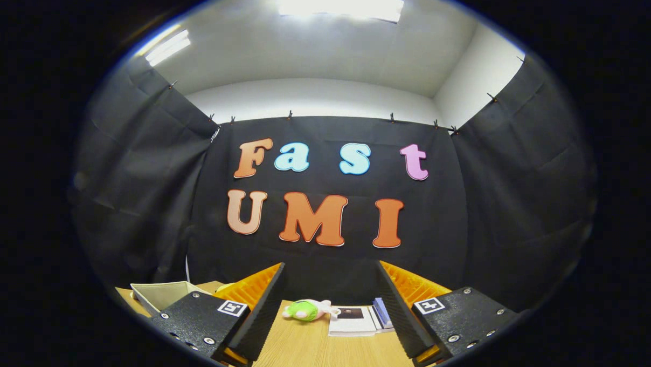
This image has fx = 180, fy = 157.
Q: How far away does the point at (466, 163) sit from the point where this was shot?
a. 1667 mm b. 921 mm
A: b
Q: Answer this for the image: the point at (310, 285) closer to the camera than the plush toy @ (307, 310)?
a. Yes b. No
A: b
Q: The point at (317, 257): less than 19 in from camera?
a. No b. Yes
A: a
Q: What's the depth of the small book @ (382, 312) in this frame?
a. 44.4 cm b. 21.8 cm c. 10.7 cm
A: a
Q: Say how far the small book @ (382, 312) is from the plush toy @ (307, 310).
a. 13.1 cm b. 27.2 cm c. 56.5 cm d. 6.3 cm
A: b
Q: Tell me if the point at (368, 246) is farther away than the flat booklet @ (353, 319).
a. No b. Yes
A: b
